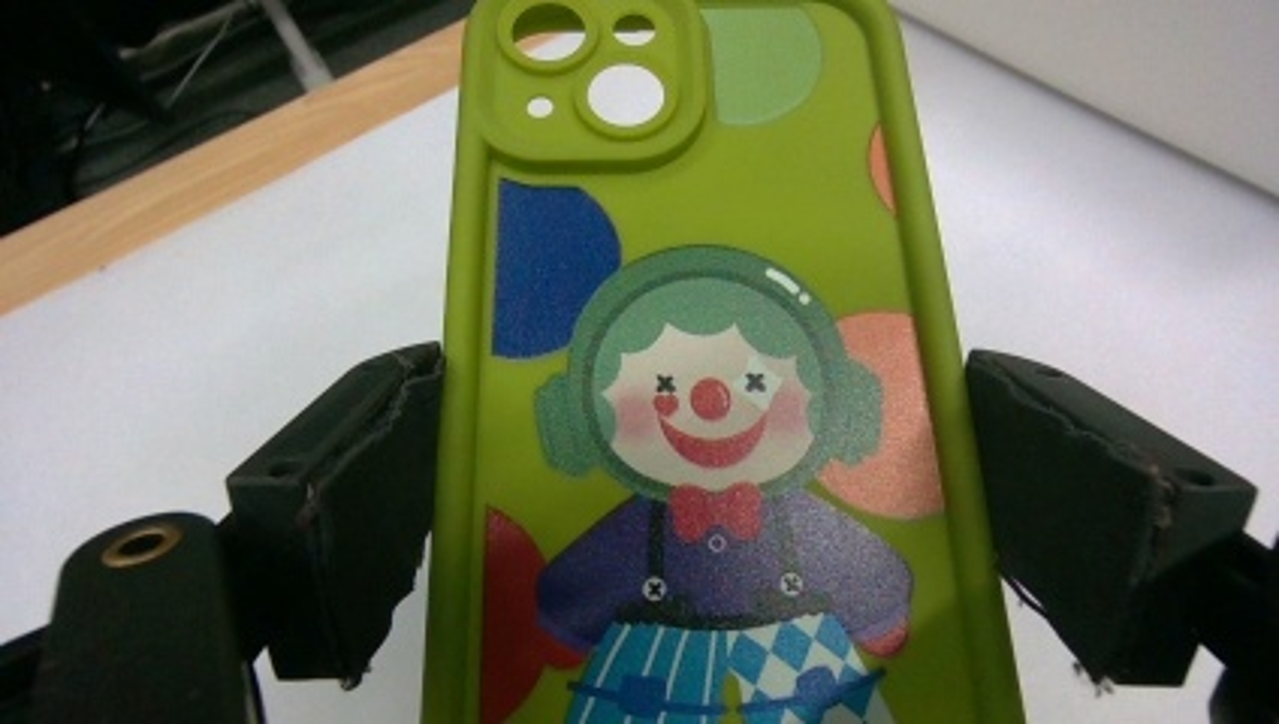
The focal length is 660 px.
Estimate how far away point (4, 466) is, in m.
0.240
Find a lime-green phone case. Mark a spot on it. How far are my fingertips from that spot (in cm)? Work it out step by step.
Where the fingertips would meet: at (695, 406), depth ≈ 11.4 cm
Lime-green phone case: at (713, 562), depth ≈ 7.9 cm
Ahead = object depth - fingertip depth = 7.9 - 11.4 = -3.5 cm
Right of the fingertips ≈ -0.1 cm
Down from the fingertips ≈ 1.7 cm
Straight-line distance = √(ahead² + right² + down²) = √((-3.5)² + (-0.1)² + 1.7²) = 3.9 cm
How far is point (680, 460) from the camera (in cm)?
8.2
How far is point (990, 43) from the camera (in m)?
0.283
